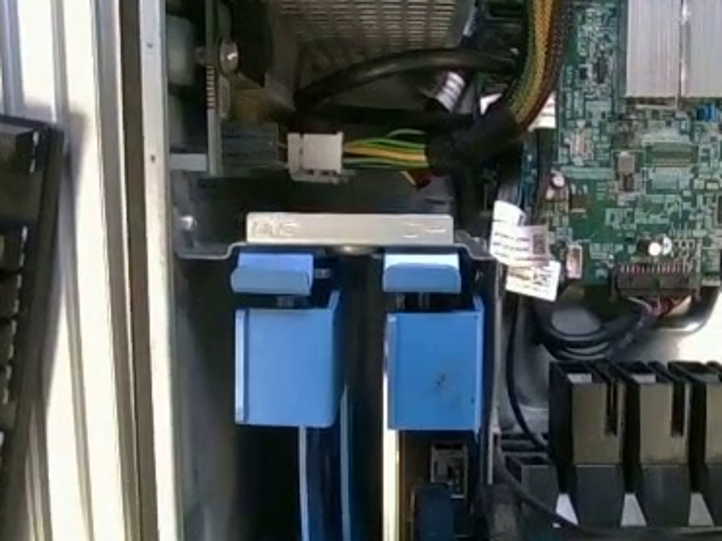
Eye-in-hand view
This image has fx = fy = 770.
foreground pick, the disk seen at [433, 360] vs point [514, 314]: The disk seen at [433, 360].
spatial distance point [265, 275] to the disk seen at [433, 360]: 4.1 cm.
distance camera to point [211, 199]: 17.8 cm.
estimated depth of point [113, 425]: 34.6 cm.
